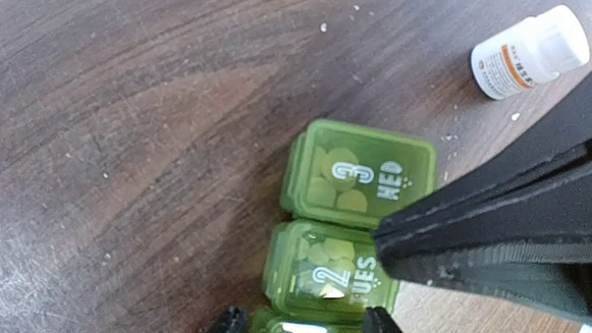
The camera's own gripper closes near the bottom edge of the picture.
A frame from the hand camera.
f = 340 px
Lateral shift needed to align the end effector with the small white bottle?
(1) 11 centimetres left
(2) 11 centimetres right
2
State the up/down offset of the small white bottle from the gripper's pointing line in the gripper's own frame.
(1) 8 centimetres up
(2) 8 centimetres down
1
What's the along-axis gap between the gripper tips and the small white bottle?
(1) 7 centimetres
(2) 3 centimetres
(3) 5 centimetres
1
